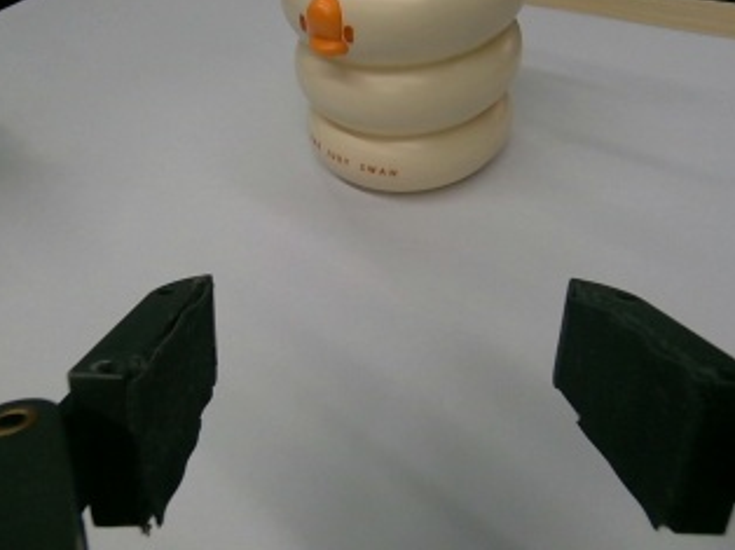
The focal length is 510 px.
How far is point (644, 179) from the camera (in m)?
0.23
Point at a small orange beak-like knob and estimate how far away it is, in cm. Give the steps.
Position in the image: (321, 22)
Endpoints: (310, 35), (343, 18)
Span in the image = √((343 - 310)² + (35 - 18)²) = 37 px
Real span ≈ 1.4 cm
Distance from the camera = focal length · real span / span in the image = 510 · 1.4 / 37 = 19.3 cm
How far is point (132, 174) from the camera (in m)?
0.28
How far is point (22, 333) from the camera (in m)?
0.22
